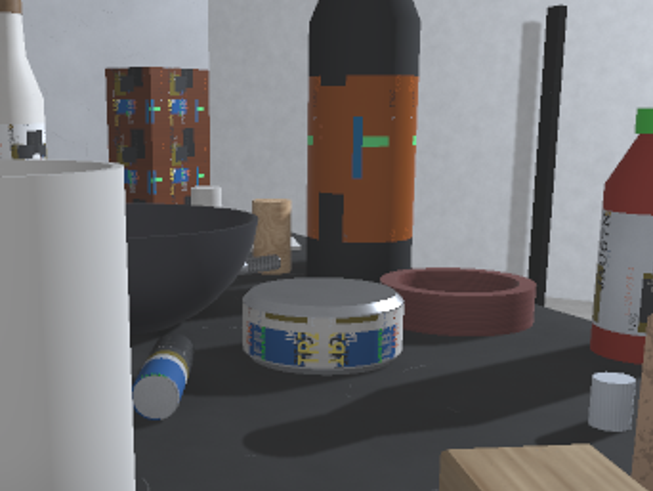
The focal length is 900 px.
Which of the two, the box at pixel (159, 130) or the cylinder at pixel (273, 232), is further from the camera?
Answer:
the box
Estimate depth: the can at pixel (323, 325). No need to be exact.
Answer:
about 17 inches
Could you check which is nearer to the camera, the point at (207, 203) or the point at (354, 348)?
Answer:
the point at (354, 348)
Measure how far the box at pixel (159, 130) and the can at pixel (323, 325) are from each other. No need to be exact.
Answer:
about 22 inches
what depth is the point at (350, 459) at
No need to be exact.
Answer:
about 13 inches
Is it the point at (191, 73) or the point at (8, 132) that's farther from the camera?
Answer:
the point at (191, 73)
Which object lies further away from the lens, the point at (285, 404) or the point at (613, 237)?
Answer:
the point at (613, 237)
